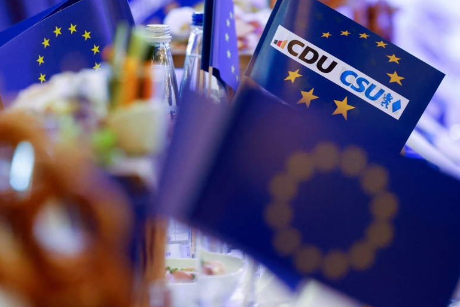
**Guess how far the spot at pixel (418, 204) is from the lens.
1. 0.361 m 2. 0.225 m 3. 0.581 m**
3

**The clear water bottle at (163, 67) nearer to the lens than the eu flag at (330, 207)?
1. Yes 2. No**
2

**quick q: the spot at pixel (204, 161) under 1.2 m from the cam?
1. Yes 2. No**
1

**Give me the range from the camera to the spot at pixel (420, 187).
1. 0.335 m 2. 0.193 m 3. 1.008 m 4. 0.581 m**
4

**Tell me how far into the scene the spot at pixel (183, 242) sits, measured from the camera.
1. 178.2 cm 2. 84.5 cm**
2

